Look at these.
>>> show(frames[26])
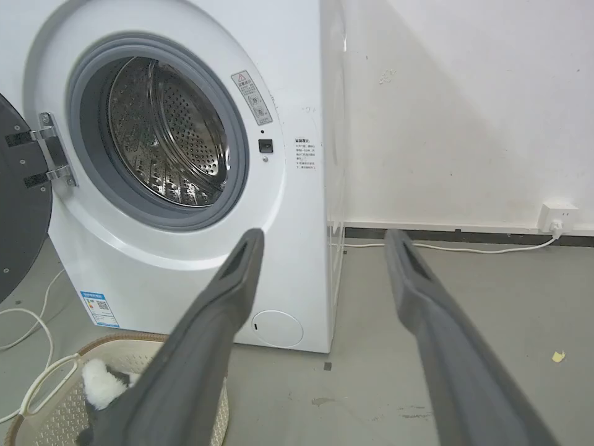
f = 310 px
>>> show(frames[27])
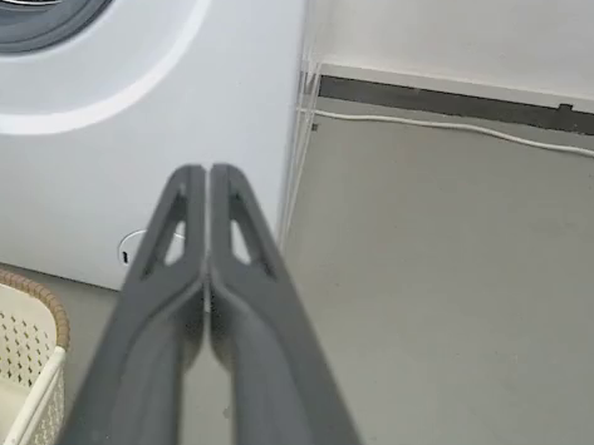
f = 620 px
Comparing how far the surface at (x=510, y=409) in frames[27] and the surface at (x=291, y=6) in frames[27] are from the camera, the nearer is the surface at (x=291, y=6) in frames[27].
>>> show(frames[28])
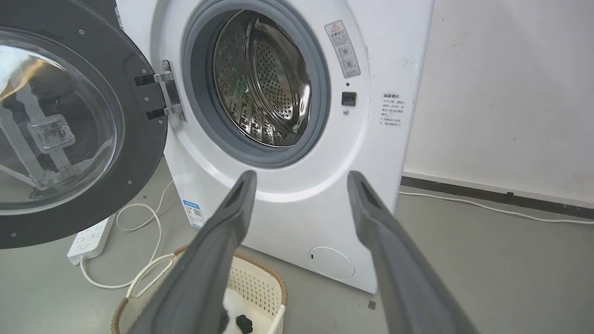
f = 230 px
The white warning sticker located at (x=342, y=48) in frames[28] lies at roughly 0.335 m from the camera.
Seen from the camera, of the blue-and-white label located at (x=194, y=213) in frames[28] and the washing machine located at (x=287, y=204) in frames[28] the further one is the blue-and-white label.
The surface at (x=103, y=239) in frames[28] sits 0.756 m from the camera.
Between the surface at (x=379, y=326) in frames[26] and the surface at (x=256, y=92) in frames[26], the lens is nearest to the surface at (x=256, y=92) in frames[26].
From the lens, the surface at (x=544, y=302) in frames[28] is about 0.505 m away.
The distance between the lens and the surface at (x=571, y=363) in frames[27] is 0.754 m.
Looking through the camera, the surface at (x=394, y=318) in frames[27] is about 0.770 m away.
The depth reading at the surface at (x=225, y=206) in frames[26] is 0.560 m.
